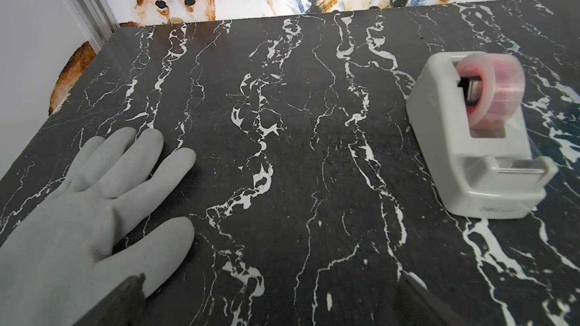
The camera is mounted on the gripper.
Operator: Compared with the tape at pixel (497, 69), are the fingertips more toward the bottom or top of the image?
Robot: Bottom.
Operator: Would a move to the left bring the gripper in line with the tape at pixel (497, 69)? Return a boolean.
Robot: False
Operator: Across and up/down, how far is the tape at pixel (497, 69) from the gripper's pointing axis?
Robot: 14.9 cm right / 5.3 cm up.
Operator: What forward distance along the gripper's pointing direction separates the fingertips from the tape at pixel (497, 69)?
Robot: About 10.9 cm.
